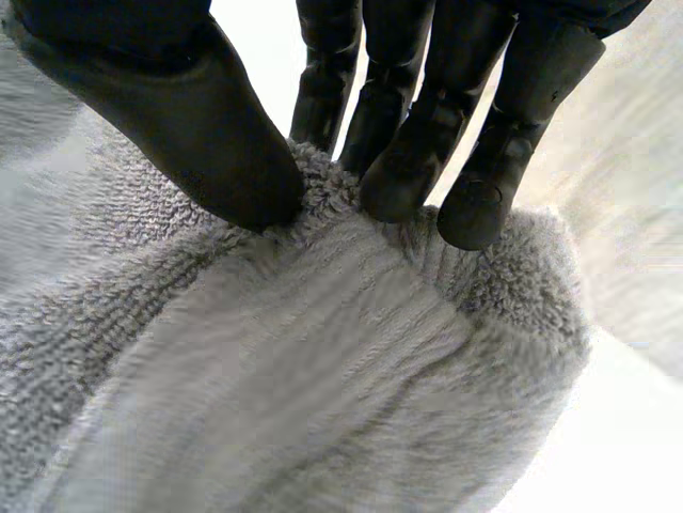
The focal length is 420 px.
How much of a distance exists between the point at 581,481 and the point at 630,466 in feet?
0.216

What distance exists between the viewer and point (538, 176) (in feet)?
1.859

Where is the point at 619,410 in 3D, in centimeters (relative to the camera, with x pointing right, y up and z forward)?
(25.5, -14.3, 37.7)

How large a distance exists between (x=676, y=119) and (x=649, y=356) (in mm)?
270

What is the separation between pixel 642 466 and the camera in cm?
32.1

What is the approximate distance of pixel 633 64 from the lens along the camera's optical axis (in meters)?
0.480

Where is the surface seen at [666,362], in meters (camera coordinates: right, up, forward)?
(0.377, -0.126, 0.477)

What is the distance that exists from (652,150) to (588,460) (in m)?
0.363

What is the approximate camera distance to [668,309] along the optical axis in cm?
47.4

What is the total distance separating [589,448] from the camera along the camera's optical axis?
1.033 feet

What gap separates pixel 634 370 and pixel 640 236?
0.153m

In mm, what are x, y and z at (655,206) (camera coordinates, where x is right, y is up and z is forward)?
(363, 53, 475)

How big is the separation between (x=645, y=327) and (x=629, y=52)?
1.052ft

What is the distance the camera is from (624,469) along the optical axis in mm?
310

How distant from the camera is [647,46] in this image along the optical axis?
470mm

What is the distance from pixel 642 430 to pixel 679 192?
0.866 feet

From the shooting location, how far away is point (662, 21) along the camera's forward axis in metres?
0.460

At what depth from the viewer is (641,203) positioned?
48.4cm
